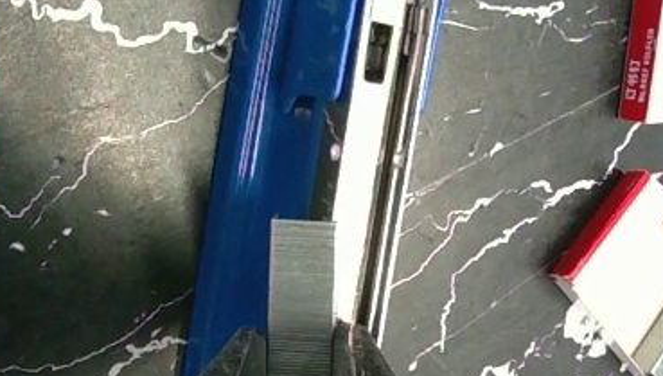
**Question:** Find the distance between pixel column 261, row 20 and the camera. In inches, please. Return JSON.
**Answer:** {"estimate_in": 6}

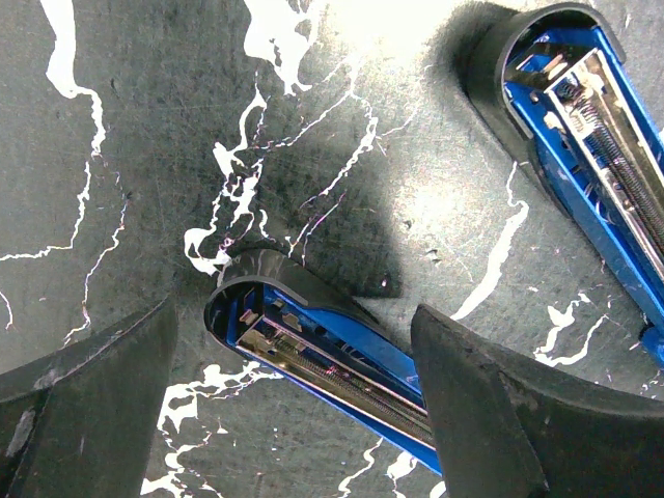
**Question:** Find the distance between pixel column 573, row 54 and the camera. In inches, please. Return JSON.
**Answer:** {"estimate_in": 4}

